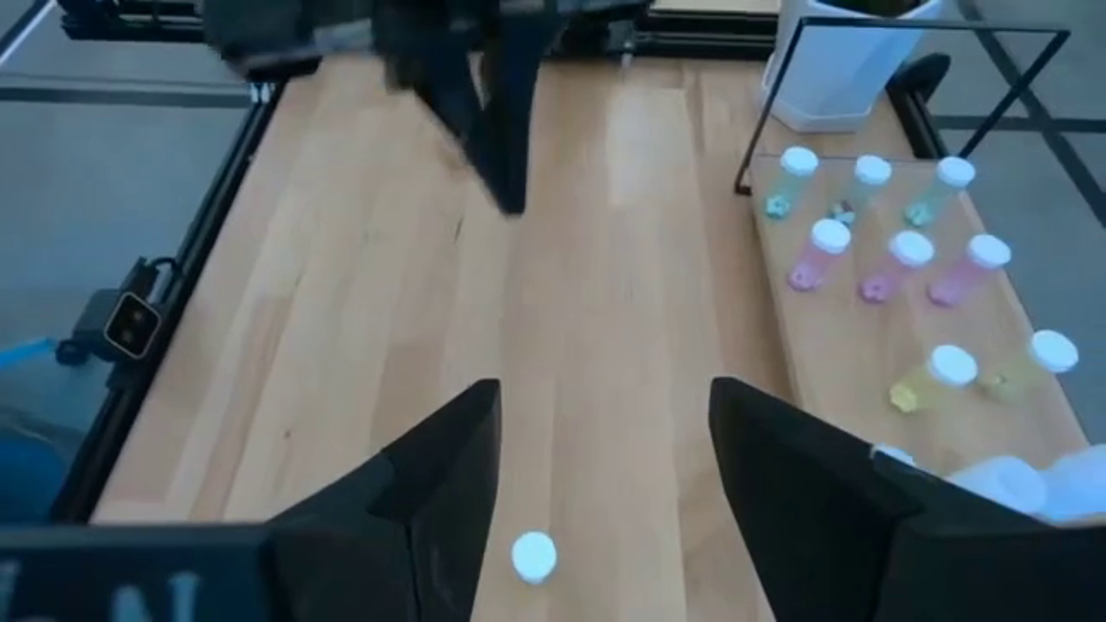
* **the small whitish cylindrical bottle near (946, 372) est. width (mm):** 30
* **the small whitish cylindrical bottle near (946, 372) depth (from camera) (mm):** 347
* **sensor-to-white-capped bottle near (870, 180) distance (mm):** 443
